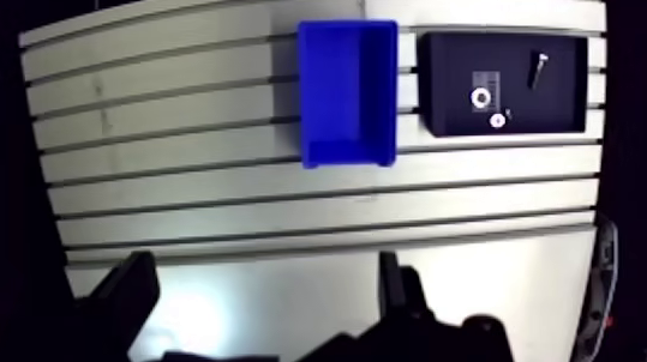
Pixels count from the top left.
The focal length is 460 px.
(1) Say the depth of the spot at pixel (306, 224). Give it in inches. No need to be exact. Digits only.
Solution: 24
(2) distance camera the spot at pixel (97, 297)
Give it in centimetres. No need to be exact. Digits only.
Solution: 13
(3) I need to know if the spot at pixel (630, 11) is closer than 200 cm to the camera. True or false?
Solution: True.
